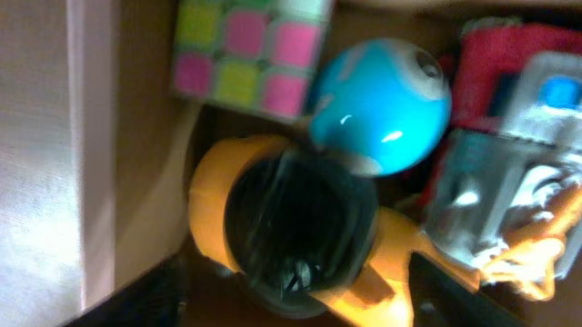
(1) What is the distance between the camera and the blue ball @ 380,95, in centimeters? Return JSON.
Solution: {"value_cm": 11.1}
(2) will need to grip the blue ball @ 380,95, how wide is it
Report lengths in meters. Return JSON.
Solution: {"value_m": 0.054}
